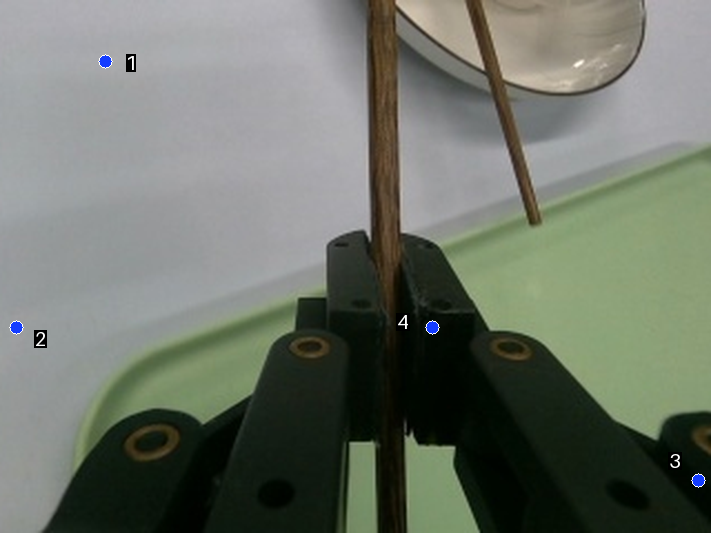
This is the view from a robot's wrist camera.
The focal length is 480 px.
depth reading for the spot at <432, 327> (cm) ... 8
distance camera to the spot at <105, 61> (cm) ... 18
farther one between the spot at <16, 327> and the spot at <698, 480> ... spot at <16, 327>
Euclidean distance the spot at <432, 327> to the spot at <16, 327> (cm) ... 14
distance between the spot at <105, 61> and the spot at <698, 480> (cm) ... 22
